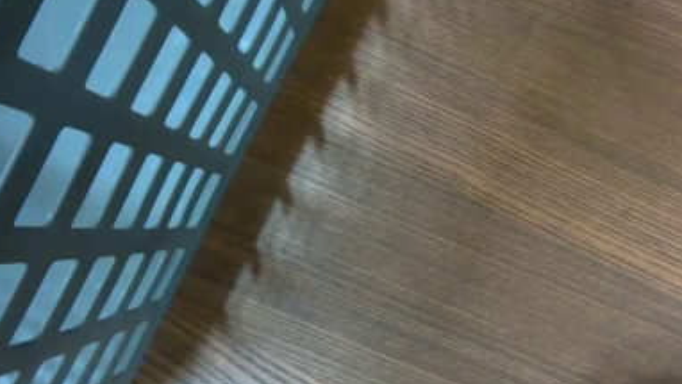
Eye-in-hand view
In camera coordinates, the point at (204, 363) has a depth of 32 cm.
The distance from the point at (397, 65) to the point at (532, 242) is 12 cm.
The distance between the lens and the point at (352, 272) is 30 cm.
From the viewpoint of this photo, the point at (450, 74) is 31 cm away.
Of the point at (366, 36) and the point at (72, 16), the one with the larger depth is the point at (366, 36).
The distance from the camera to the point at (397, 65) comes out to 31 cm.
The point at (72, 16) and the point at (352, 272) sit about 19 cm from each other.
